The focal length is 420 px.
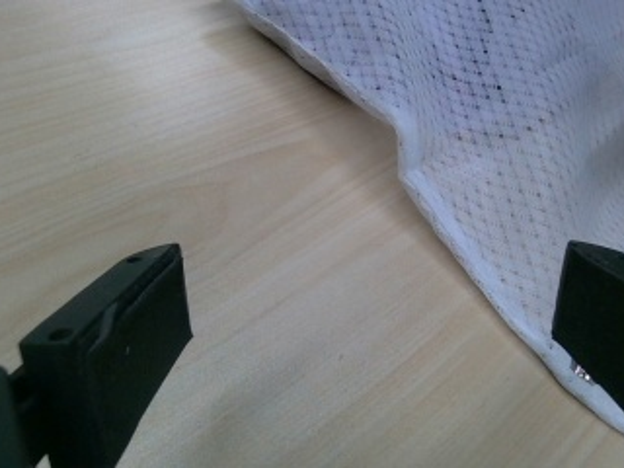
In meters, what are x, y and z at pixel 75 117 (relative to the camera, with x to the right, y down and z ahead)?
(-0.112, -0.055, 0.204)

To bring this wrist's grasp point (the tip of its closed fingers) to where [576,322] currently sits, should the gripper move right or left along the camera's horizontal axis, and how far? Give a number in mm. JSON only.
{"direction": "right", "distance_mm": 42}

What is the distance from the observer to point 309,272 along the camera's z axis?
6.95 inches

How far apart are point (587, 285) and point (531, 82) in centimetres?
18.0

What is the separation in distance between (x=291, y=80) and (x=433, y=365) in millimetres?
166

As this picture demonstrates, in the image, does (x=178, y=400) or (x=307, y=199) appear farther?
(x=307, y=199)

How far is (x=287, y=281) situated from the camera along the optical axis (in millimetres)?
173

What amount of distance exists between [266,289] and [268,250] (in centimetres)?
1.8

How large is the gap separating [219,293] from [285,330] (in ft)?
0.098

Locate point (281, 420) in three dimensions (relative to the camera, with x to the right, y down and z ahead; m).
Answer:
(-0.010, 0.064, 0.146)

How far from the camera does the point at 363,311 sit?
0.559 feet

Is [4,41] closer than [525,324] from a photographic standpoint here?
No

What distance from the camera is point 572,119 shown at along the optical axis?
0.726 feet

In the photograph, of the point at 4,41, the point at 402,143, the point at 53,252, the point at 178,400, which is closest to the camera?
the point at 178,400

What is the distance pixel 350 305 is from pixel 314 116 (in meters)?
0.107

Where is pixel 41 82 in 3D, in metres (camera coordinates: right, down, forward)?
(-0.133, -0.075, 0.214)

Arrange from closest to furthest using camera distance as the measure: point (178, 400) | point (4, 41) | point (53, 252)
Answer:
point (178, 400) < point (53, 252) < point (4, 41)

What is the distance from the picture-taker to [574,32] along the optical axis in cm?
24.6

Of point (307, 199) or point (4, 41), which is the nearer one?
point (307, 199)

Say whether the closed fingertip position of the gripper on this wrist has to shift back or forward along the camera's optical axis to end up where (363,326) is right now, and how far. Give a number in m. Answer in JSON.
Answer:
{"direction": "forward", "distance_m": 0.054}

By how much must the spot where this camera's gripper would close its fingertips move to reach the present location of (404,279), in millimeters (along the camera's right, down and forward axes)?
(25, 12, 67)

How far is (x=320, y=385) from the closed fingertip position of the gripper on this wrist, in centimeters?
6.3

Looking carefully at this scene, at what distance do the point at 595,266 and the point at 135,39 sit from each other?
0.815ft

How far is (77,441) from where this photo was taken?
63 millimetres

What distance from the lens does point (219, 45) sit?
9.62 inches

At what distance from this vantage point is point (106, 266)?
0.168 m

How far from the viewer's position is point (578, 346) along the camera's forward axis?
0.287 feet
